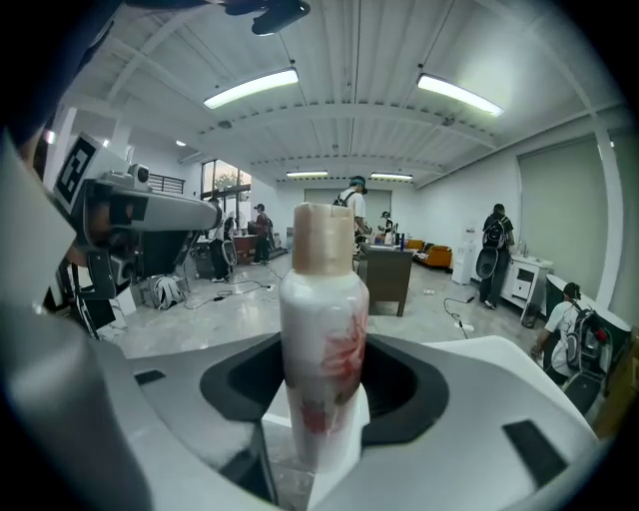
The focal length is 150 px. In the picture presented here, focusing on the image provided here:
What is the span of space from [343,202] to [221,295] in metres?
2.129

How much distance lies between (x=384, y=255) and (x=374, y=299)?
0.506 metres

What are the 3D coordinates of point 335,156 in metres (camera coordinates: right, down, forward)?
(0.368, -2.727, 3.510)

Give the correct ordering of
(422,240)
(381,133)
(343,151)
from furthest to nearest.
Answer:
1. (422,240)
2. (343,151)
3. (381,133)

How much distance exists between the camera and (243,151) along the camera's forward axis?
2.952 meters

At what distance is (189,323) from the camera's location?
1218 mm

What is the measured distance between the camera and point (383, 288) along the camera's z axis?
1521mm

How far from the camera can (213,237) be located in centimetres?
232.4

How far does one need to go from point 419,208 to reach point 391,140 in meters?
3.111

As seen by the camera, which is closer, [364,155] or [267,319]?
[267,319]

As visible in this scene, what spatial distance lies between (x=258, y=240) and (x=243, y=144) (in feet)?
7.904

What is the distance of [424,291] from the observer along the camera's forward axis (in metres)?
2.209

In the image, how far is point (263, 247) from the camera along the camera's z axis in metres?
4.017

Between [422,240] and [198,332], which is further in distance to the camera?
[422,240]

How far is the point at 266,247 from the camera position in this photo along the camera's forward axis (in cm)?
404.1

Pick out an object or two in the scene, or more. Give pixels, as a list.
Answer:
- bottle [323, 338]

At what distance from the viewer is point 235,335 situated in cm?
119.2

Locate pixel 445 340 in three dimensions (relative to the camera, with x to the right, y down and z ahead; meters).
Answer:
(1.188, 0.783, 1.098)
